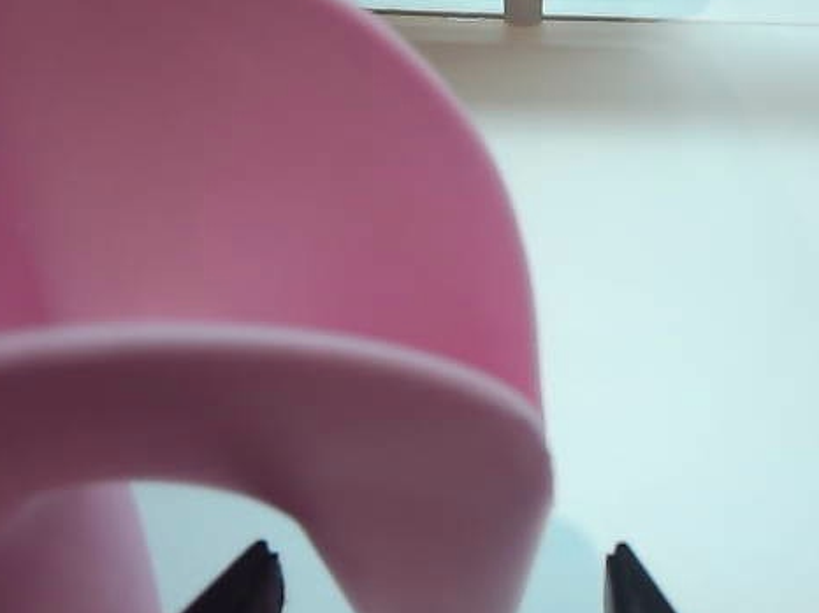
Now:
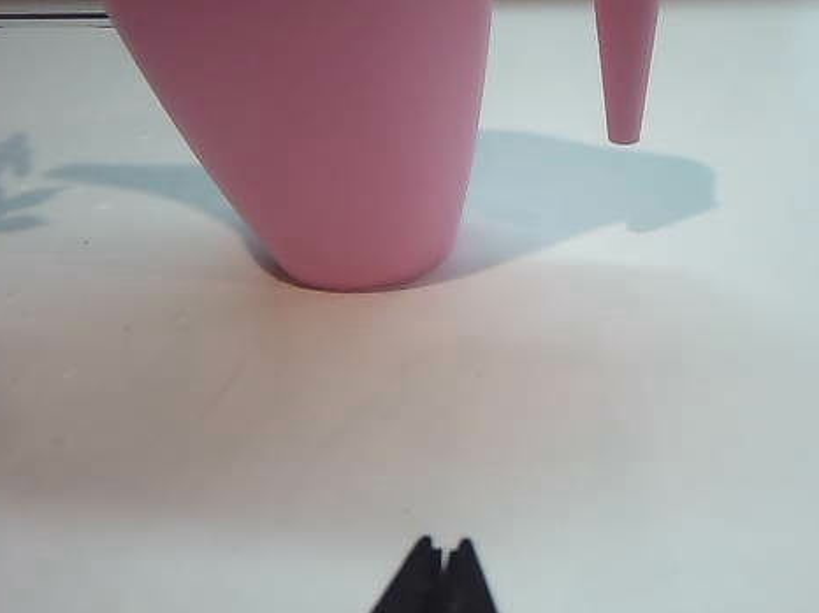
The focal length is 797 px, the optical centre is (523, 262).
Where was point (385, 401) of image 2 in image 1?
out of view
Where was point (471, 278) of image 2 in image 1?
out of view
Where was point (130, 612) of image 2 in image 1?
out of view
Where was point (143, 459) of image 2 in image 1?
out of view
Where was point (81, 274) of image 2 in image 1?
out of view
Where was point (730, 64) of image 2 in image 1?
[608, 263]
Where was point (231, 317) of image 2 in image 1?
out of view
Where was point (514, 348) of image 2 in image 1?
out of view
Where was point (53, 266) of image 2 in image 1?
out of view
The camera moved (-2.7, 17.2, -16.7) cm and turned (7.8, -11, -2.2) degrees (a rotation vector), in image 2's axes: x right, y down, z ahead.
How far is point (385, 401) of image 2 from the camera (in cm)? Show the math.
Match in image 1: out of view, so can't triangulate
Depth by eye ~ 29.0 cm
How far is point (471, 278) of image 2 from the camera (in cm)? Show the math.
Match in image 1: out of view, so can't triangulate
Depth by eye ~ 34.5 cm
